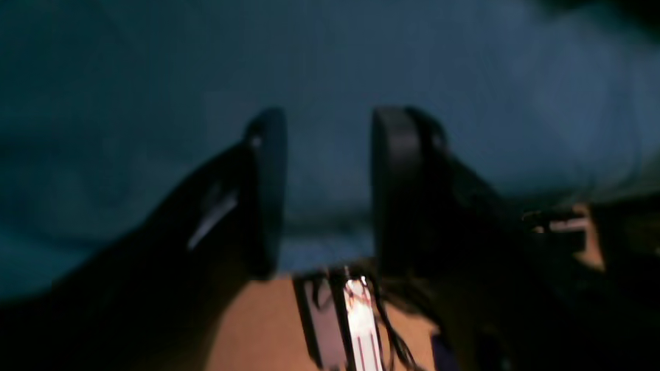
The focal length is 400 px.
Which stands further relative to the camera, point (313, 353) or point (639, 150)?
point (313, 353)

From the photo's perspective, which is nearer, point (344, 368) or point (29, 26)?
point (29, 26)

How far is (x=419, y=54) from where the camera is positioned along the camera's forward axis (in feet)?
0.75

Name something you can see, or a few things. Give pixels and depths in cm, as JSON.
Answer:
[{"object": "table", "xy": [85, 125], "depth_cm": 19.8}]

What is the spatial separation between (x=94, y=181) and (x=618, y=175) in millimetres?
308

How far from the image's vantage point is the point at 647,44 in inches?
10.03

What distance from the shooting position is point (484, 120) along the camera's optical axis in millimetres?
233

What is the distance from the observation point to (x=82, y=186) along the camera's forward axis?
0.20m

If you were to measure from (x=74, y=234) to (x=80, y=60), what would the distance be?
85 mm

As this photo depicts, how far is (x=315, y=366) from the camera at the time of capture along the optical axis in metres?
0.95

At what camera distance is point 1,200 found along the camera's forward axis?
19.0cm

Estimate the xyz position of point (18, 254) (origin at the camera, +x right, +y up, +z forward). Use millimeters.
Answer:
(-145, -32, 190)

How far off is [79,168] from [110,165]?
0.01m

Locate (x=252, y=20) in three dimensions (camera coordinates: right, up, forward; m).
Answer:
(-0.041, 0.089, 0.213)

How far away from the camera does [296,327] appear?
946 millimetres

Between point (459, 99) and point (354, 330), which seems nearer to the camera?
point (459, 99)

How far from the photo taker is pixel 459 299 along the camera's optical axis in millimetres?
82

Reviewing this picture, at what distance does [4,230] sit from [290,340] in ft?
2.71
